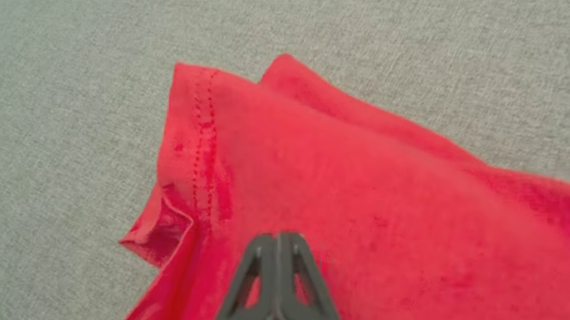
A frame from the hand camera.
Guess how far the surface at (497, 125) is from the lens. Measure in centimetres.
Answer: Approx. 17.1cm
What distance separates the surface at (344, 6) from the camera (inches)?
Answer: Approx. 9.1in
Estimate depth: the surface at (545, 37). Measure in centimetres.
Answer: Approx. 18.7cm
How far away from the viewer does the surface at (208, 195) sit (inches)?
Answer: Approx. 5.6in
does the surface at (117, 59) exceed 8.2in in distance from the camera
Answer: Yep
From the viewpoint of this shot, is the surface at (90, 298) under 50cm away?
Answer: Yep
